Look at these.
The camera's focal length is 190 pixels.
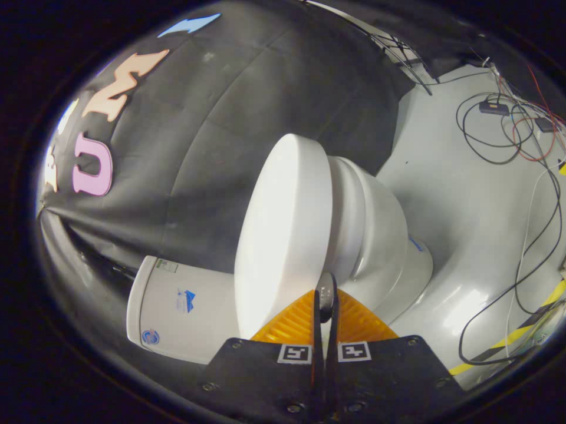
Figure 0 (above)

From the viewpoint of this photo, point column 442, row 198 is 43.7 cm away.
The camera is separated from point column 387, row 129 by 67.9 cm.
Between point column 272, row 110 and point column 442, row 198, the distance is 63.1 cm.
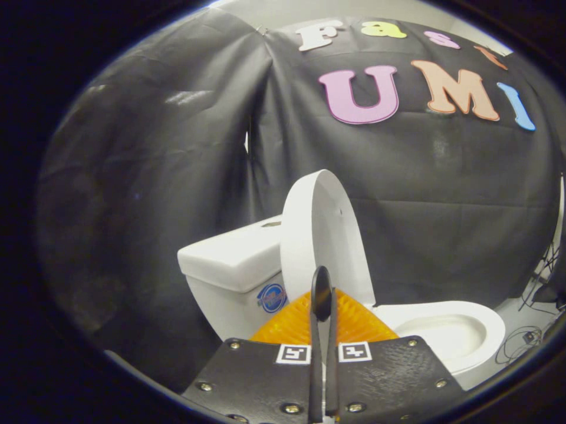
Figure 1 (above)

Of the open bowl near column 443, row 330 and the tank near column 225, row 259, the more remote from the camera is the open bowl.
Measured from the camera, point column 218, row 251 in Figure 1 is 19.7 cm away.
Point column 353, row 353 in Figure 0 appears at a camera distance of 5.5 cm.
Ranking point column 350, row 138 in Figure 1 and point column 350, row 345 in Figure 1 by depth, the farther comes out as point column 350, row 138 in Figure 1.
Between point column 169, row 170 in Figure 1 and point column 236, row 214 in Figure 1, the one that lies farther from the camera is point column 236, row 214 in Figure 1.
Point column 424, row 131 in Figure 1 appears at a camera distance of 50.9 cm.
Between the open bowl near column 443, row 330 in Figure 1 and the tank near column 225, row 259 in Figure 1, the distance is 53.9 cm.
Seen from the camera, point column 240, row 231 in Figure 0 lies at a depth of 81.3 cm.
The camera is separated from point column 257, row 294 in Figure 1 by 17.9 cm.
